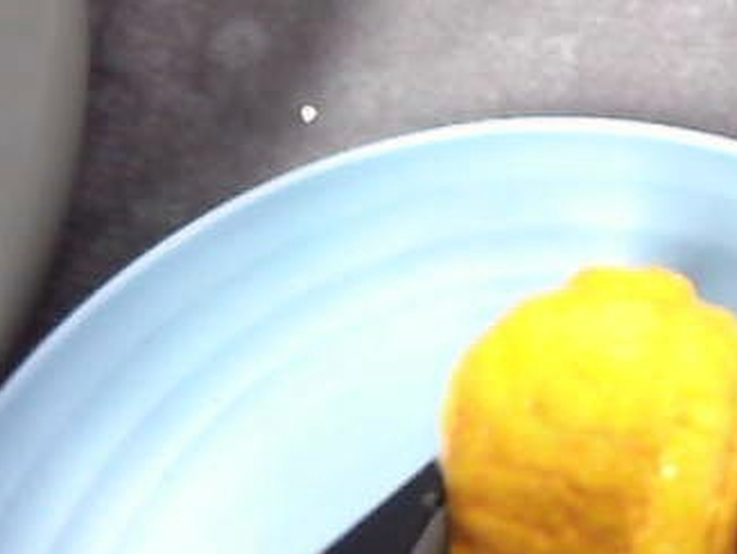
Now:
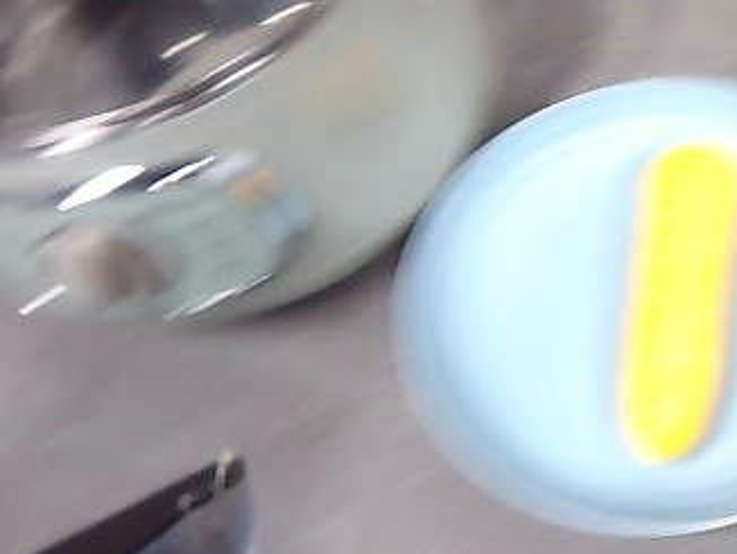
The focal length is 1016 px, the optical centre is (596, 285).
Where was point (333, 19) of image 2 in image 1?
out of view
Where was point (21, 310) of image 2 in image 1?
out of view
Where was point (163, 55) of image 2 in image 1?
out of view
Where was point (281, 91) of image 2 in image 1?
out of view
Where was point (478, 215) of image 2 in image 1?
[46, 531]
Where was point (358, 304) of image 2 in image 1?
out of view
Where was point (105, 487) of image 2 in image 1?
out of view
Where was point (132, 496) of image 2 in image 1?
out of view
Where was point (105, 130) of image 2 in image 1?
out of view
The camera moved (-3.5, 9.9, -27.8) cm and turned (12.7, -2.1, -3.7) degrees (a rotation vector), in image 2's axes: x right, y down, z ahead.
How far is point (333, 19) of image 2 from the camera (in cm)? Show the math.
Match in image 1: out of view, so can't triangulate
Depth by eye: about 34.0 cm
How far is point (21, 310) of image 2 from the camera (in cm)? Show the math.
Match in image 1: out of view, so can't triangulate
Depth by eye: about 46.1 cm
